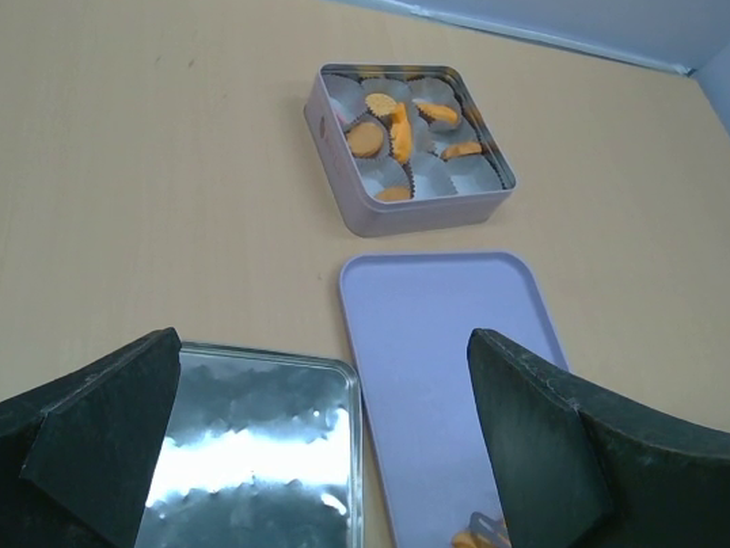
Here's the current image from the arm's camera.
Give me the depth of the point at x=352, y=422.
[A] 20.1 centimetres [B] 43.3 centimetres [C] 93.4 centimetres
[B] 43.3 centimetres

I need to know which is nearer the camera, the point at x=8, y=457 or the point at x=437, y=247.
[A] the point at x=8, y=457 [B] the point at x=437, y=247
[A] the point at x=8, y=457

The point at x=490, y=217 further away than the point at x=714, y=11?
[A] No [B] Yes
[A] No

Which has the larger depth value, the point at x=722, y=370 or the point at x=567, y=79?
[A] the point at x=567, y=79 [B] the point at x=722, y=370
[A] the point at x=567, y=79

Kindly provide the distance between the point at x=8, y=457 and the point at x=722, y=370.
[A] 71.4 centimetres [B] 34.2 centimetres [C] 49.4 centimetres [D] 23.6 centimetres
[A] 71.4 centimetres

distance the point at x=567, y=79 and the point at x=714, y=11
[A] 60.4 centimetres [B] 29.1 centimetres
[B] 29.1 centimetres

